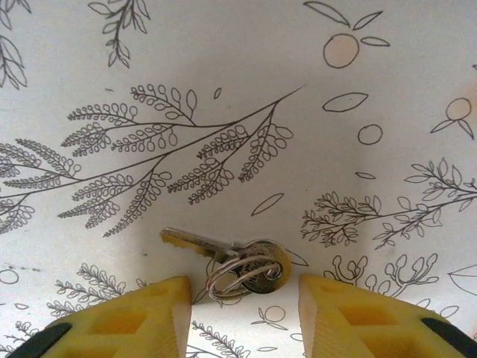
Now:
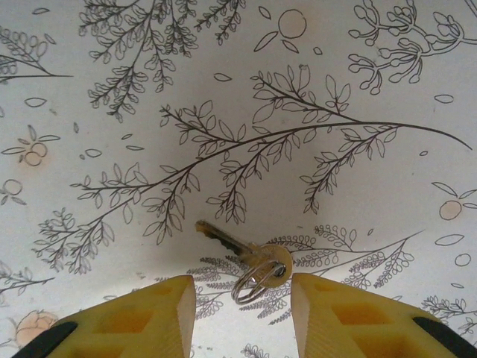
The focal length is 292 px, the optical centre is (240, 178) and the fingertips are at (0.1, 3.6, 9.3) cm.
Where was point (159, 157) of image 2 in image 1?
out of view
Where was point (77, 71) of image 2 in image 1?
out of view
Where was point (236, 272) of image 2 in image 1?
[38, 163]
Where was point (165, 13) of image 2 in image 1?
out of view
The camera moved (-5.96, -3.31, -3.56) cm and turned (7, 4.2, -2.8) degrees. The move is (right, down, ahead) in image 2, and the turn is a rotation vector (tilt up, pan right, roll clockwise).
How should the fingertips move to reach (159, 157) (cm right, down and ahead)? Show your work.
Match in image 1: out of view, so can't triangulate
Depth by eye ~ 10.0 cm
Right of the camera = (x - centre x) * depth / focal length = (159 - 240) * 10.0 / 292 = -2.8 cm
Down from the camera = (y - centre y) * depth / focal length = (157 - 178) * 10.0 / 292 = -0.7 cm
Offset = (right, down, depth) - fingertips = (-2.8, -0.7, 10.0) - (0.1, 3.6, 9.3) = (-2.9, -4.3, 0.7) cm
Between the fingers? no
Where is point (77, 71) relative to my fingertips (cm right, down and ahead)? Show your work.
Match in image 1: out of view, so can't triangulate
Depth by eye ~ 9.2 cm
Right of the camera = (x - centre x) * depth / focal length = (77 - 240) * 9.2 / 292 = -5.1 cm
Down from the camera = (y - centre y) * depth / focal length = (71 - 178) * 9.2 / 292 = -3.4 cm
Offset = (right, down, depth) - fingertips = (-5.1, -3.4, 9.2) - (0.1, 3.6, 9.3) = (-5.2, -7.0, -0.1) cm
Between the fingers? no
